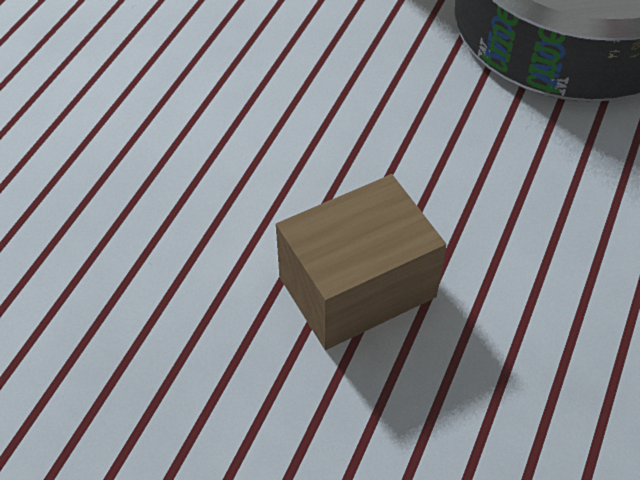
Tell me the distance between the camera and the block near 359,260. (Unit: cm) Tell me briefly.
I'd say 23.3cm.
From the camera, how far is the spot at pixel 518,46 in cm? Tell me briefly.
I'd say 29.0cm.
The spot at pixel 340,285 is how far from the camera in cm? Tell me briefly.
Its depth is about 22.8cm.
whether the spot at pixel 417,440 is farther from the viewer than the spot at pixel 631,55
No.
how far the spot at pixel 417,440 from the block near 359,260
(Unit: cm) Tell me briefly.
That's roughly 4.9cm.
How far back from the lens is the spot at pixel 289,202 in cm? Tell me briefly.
Roughly 27.7cm from the viewpoint.
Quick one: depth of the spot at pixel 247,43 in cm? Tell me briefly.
It's about 32.1cm away.
